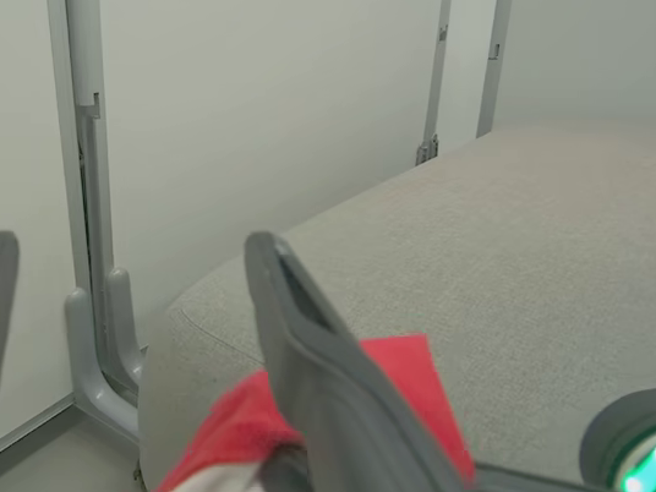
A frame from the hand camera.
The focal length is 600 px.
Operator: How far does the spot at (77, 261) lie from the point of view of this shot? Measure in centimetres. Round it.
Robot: approximately 77 centimetres
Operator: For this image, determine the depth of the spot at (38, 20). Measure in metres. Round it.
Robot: approximately 0.61 metres
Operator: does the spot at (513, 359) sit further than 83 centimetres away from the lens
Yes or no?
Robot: no
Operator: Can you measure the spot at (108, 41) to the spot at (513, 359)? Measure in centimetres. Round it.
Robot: approximately 57 centimetres
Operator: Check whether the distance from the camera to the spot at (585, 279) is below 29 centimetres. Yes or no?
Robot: no
